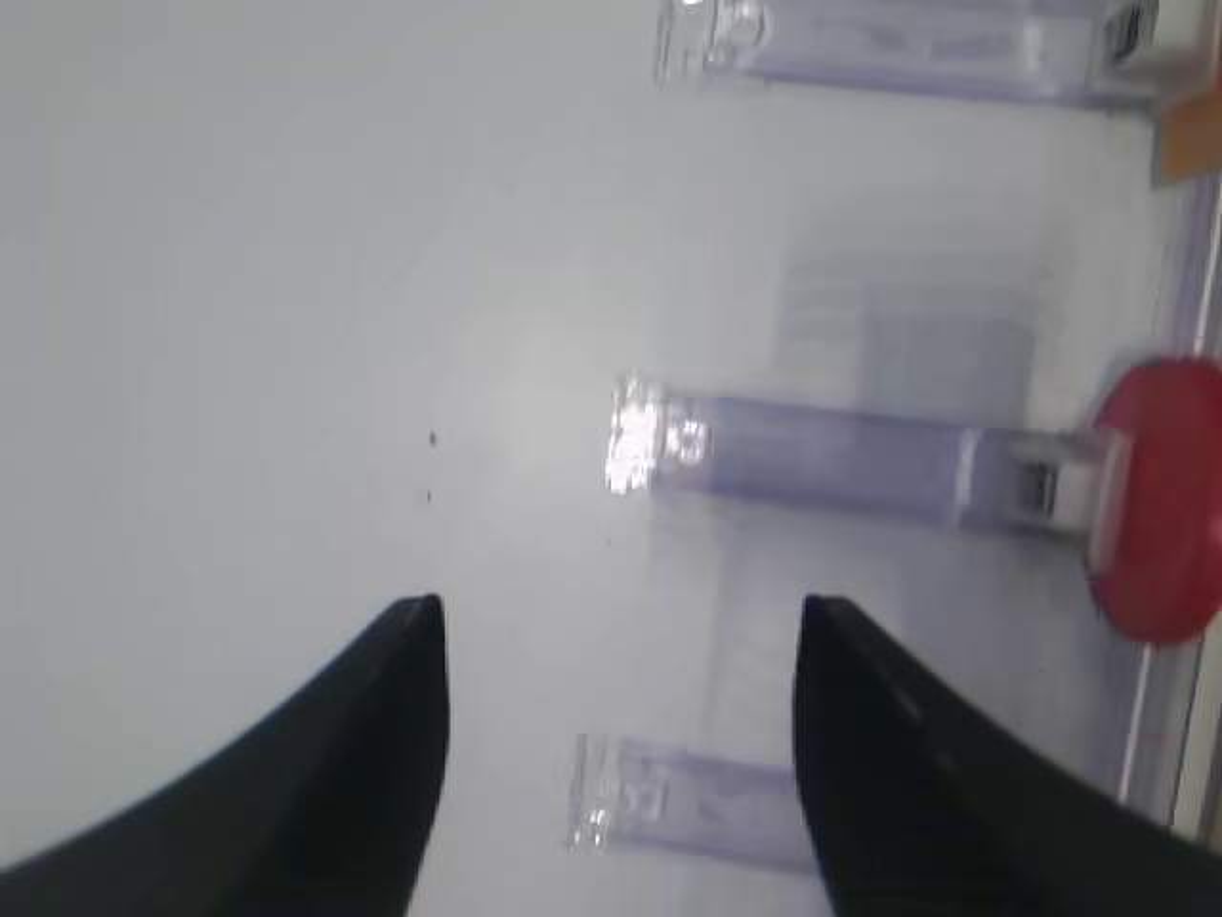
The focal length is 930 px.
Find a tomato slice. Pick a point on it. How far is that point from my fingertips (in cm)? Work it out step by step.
Where the fingertips would meet: at (620, 631), depth ≈ 12.1 cm
Tomato slice: at (1154, 495), depth ≈ 24.6 cm
Ahead = object depth - fingertip depth = 24.6 - 12.1 = 12.5 cm
Right of the fingertips ≈ 14.0 cm
Down from the fingertips ≈ -0.7 cm
Distance = sqrt(ahead^2 + right^2 + down^2) = sqrt(12.5^2 + 14.0^2 + (-0.7)^2) = 18.8 cm
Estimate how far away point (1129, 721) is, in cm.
30.5
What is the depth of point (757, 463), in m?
0.319
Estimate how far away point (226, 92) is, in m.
0.335
